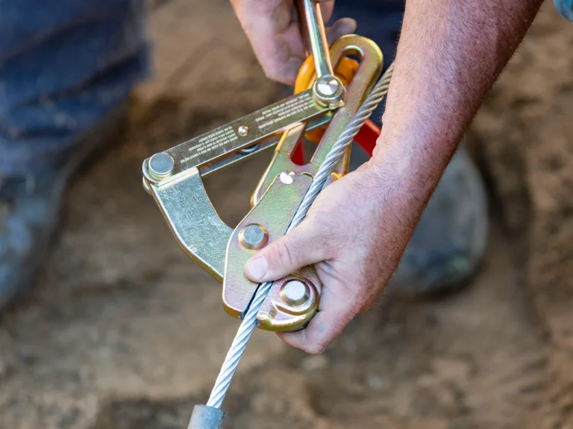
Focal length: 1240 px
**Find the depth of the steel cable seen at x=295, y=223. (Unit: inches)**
Maybe 37.7in.

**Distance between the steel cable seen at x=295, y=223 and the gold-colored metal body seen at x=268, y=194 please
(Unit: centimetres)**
Roughly 3.6cm in a straight line.

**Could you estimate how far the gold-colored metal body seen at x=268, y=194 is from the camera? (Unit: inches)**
Roughly 38.4in.

